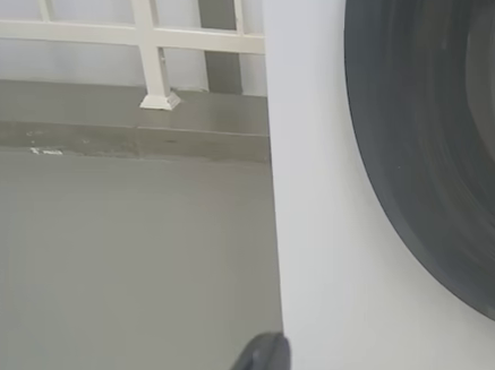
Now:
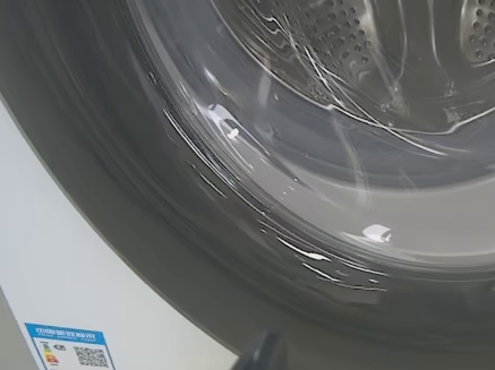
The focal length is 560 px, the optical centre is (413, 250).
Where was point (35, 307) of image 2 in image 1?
[315, 359]
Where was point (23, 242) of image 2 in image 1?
[318, 305]
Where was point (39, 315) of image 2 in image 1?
[313, 368]
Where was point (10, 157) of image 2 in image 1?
[333, 234]
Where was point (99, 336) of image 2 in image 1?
out of view
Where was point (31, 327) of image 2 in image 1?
out of view
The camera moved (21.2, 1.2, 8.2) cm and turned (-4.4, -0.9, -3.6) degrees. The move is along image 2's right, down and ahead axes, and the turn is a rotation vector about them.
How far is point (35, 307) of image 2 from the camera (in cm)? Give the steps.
Same point in image 1: (315, 359)
Lens distortion: small
Without the rotation = (315, 359) rotated by (4.4, 0.9, 3.6) degrees = (320, 309)
Parallax in x = 320 - 35 = 285 px
Pixels from centre = 320 - 413 = -93 px
Depth = (focal length * move right - pixels from centre * move ahead) / parallax = (560 * 21.2 - (-93) * 8.2) / 285 = (11872 - (-762.6)) / 285 = 12634.6 / 285 = 44.3 cm
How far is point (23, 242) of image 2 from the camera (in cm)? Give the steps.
Same point in image 1: (318, 305)
Lens distortion: too large to triangulate
Depth: about 40.9 cm
